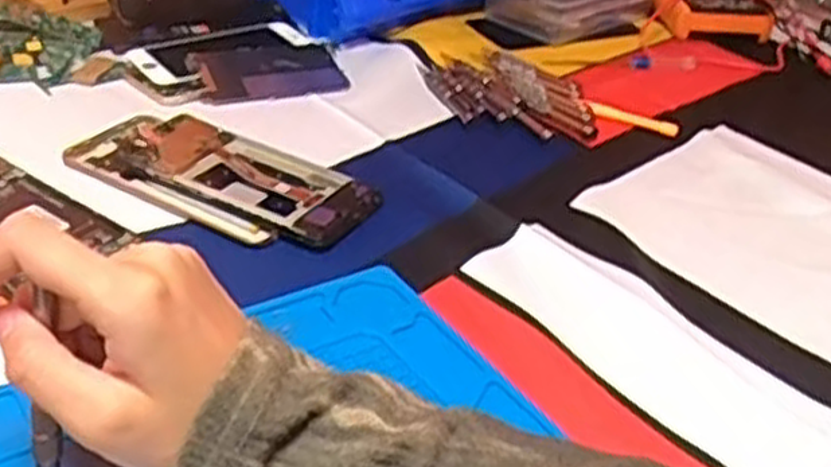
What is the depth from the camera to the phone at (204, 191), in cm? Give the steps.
Opposite edges: (99, 132), (354, 229)
Actual size parallel to the image plane ≈ 16.1 cm
Size in the image = √((354 - 99)² + (229 - 132)²) = 273 px
Focal length ≈ 970 px
Depth = focal length × actual size / size in the image = 970 × 16.1 / 273 = 57.2 cm
